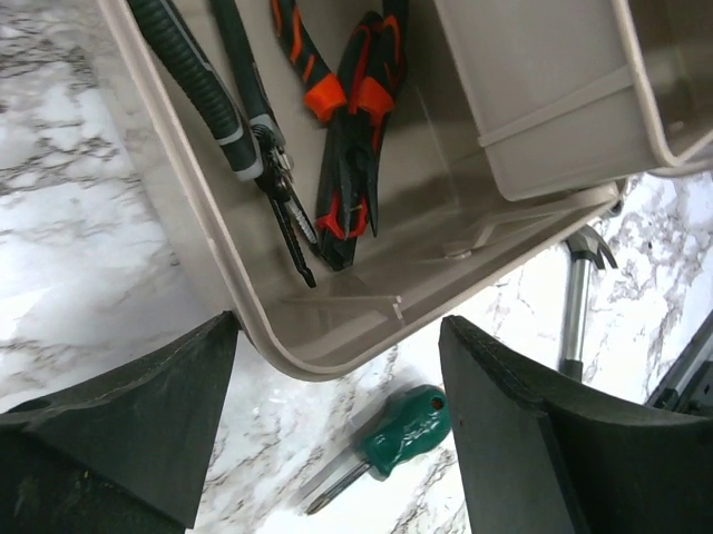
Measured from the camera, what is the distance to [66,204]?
7.20 inches

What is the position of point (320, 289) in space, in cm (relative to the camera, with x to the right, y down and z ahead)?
(-2.0, 0.9, 22.6)

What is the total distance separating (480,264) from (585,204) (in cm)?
5.8

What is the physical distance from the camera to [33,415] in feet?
0.221

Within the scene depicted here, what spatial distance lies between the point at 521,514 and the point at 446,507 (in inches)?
8.91

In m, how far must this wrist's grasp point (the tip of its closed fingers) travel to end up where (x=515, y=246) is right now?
0.087

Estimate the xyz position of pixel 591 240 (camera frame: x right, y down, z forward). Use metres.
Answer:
(0.198, -0.027, 0.371)

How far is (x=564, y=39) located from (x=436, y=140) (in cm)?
14.3

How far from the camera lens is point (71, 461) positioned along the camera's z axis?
0.063 metres

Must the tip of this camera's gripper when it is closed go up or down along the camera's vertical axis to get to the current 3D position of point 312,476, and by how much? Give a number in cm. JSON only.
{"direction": "down", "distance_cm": 9.0}

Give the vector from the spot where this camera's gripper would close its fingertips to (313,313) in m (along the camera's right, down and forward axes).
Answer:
(-0.013, -0.001, 0.037)

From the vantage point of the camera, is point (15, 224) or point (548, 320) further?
point (548, 320)

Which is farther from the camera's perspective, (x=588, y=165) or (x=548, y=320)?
(x=548, y=320)

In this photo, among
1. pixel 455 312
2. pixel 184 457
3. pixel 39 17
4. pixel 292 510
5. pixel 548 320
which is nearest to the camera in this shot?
pixel 184 457

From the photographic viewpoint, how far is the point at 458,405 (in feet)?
0.413

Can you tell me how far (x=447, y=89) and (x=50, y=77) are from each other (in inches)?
7.94

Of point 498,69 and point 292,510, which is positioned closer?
point 498,69

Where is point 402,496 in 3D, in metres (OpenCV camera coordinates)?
(0.026, 0.135, 0.261)

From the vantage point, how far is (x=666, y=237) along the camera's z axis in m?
0.489

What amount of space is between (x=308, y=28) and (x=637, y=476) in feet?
0.847

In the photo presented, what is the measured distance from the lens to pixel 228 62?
0.694ft

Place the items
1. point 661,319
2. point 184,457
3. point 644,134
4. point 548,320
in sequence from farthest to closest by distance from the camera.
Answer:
1. point 661,319
2. point 548,320
3. point 644,134
4. point 184,457

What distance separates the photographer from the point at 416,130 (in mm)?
275

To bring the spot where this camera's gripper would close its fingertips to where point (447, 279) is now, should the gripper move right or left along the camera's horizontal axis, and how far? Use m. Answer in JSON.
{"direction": "right", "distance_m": 0.041}

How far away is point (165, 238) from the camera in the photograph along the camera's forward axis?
203mm

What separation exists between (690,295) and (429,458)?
0.426m

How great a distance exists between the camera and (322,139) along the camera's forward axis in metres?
0.240
